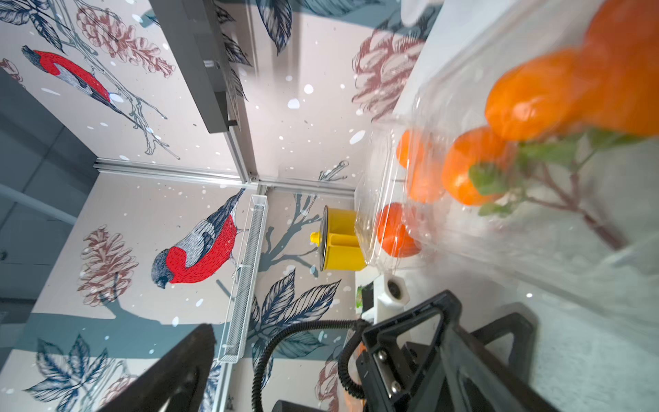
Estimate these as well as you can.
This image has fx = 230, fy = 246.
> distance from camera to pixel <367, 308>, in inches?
about 10.4 in
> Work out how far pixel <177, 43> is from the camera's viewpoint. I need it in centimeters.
about 30.4 cm
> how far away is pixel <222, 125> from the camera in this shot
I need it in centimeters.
about 44.2 cm
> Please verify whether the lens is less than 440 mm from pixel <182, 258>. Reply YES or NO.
NO
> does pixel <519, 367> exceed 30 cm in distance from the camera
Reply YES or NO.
NO
